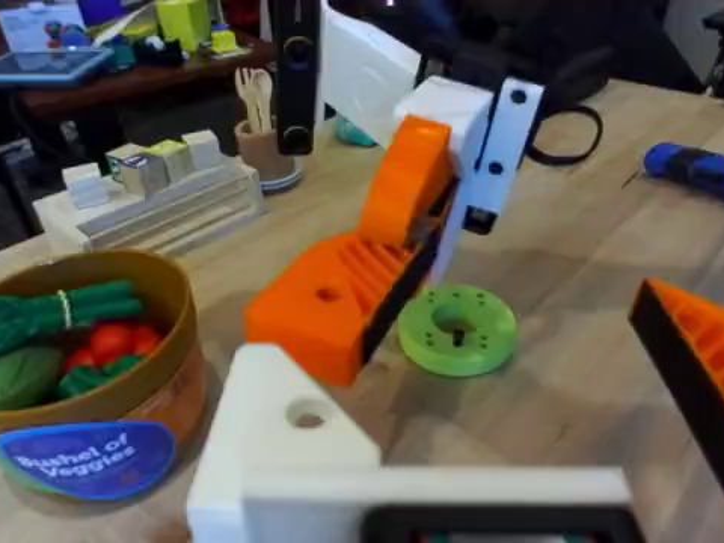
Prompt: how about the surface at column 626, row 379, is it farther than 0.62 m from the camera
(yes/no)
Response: no

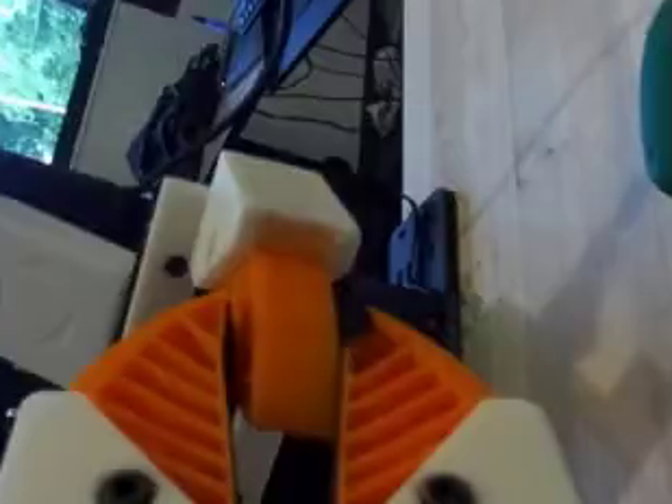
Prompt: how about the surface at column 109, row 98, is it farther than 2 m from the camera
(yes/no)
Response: yes

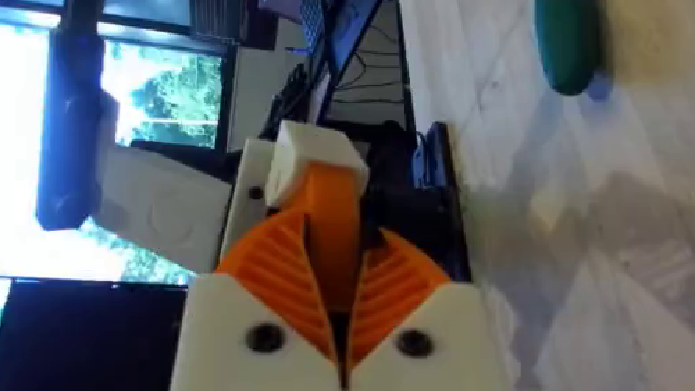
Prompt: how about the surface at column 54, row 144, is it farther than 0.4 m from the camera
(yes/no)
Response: no

